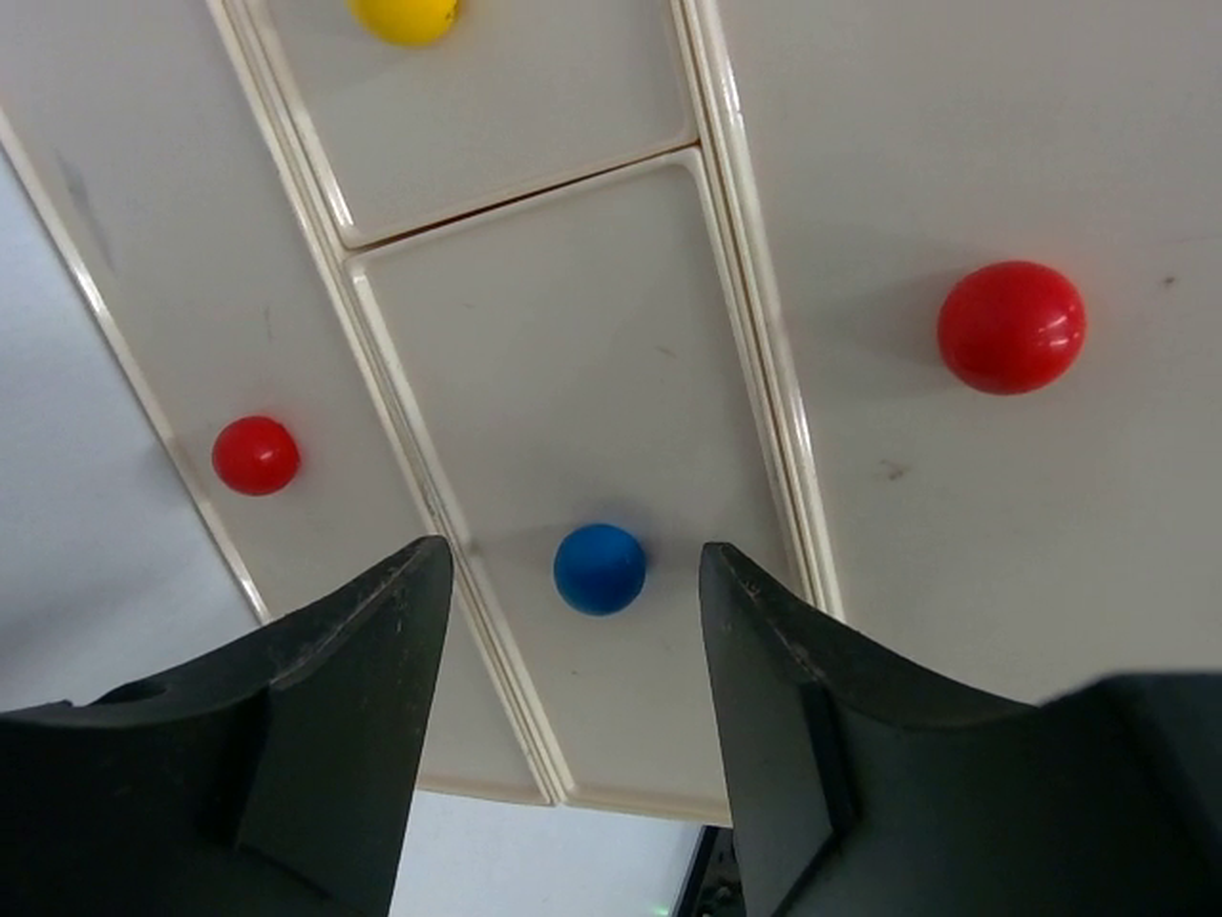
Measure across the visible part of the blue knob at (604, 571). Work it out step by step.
True size ~ 1.9 cm
Edges: (558, 548), (640, 589)
Size in pixels = sqrt((640 - 558)**2 + (589 - 548)**2) = 92 px
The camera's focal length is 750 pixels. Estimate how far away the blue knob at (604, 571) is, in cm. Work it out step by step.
Distance = focal length * true size / size in pixels = 750 * 1.9 / 92 = 15.5 cm
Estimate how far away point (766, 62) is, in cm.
10.8
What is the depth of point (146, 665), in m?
0.184
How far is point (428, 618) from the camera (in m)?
0.132
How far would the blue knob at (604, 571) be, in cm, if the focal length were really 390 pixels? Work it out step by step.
Distance = focal length * true size / size in pixels = 390 * 1.9 / 92 = 8.1 cm
